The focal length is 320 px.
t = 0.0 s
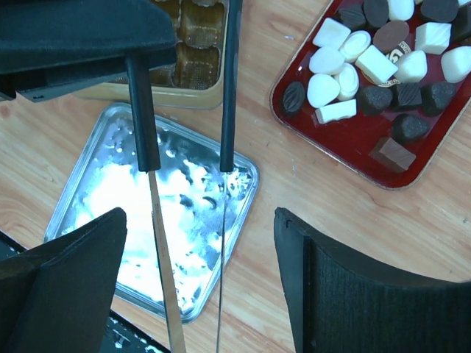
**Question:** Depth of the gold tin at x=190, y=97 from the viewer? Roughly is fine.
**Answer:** 0.30 meters

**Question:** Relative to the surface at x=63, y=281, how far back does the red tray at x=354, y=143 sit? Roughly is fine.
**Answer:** 0.26 meters

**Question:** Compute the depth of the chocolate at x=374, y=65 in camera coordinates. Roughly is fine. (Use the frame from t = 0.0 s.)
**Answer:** 0.32 meters

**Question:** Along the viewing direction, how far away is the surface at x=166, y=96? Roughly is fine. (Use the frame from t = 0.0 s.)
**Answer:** 0.30 meters

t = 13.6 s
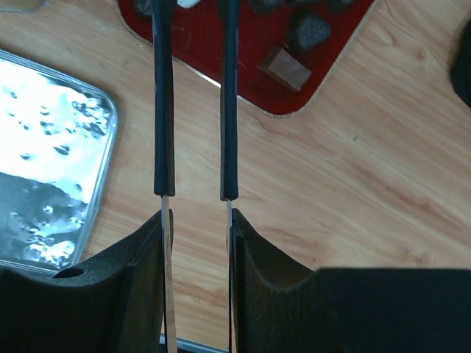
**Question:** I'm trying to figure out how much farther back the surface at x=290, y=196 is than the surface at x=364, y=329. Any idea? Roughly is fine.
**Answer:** 0.28 meters

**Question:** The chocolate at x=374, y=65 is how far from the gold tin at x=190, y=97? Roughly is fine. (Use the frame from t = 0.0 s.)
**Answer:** 0.19 meters

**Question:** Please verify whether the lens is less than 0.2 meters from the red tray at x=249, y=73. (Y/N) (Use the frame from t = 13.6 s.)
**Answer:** N

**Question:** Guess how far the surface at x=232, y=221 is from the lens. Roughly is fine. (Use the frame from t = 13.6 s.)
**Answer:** 0.12 meters

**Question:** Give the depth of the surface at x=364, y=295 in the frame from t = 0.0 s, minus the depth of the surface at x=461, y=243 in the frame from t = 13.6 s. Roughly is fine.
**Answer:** -0.32 meters

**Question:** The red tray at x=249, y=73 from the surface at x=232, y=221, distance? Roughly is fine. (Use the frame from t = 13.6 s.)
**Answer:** 0.17 meters

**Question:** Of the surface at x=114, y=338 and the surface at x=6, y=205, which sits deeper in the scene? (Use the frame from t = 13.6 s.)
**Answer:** The surface at x=6, y=205

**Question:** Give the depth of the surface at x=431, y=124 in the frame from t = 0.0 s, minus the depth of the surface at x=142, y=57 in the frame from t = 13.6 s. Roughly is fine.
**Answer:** 0.10 meters

